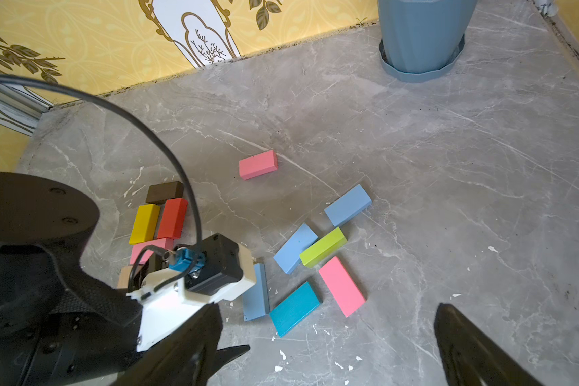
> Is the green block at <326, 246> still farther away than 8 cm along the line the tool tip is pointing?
Yes.
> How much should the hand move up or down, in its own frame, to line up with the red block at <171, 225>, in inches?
Down: 4.6 in.
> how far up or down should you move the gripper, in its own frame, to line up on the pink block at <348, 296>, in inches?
Down: 5.5 in.
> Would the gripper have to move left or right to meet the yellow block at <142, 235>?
Left.
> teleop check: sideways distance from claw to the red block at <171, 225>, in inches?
Left: 9.2 in.
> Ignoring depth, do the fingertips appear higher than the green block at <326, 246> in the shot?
No.
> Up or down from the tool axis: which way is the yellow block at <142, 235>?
Down.
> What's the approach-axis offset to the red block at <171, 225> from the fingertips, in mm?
About 221 mm.
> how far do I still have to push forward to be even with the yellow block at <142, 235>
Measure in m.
About 0.222 m.
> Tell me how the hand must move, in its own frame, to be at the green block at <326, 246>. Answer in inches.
Right: 0.1 in / down: 3.9 in / forward: 6.2 in.
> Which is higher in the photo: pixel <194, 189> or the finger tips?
Pixel <194, 189>.
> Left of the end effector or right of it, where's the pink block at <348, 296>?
Right.
